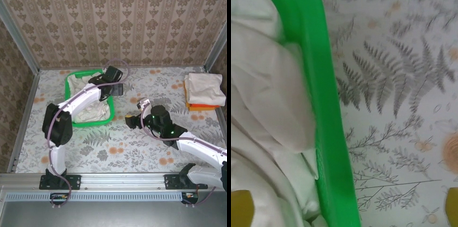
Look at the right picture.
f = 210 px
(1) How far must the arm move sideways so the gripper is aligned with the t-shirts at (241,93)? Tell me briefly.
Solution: About 9.8 centimeters left, I think.
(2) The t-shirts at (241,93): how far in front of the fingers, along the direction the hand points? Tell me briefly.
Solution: Approx. 11.4 centimeters.
